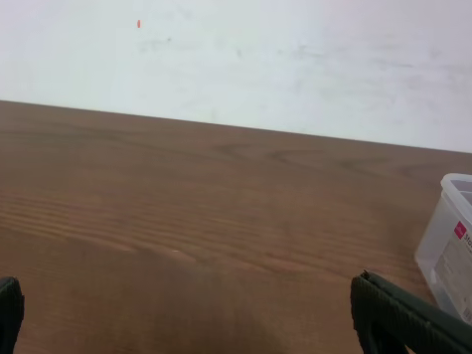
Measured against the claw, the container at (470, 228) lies right.
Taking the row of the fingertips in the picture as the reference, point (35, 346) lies below it.
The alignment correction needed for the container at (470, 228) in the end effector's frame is 21.6 cm to the right and 7.5 cm down.
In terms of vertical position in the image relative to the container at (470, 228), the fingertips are further down.
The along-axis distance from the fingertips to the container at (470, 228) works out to 13.7 cm.
